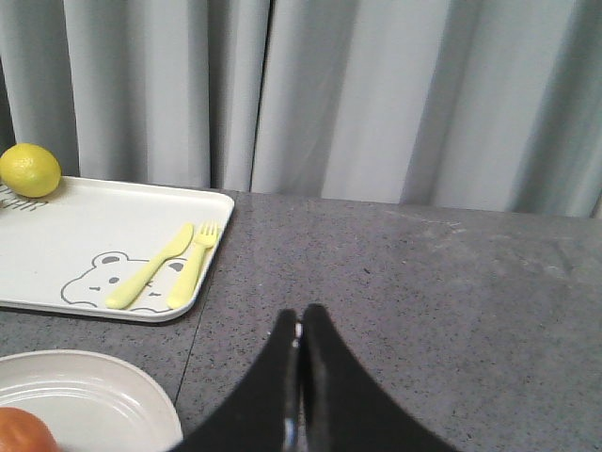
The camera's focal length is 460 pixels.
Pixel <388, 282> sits 511 millimetres from the camera.
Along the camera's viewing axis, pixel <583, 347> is 444 millimetres out.
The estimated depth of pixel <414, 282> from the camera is 516 millimetres.
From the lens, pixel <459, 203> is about 741 millimetres away.
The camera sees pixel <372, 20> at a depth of 614 millimetres.
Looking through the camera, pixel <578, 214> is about 724 millimetres away.
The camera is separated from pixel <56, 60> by 651 millimetres.
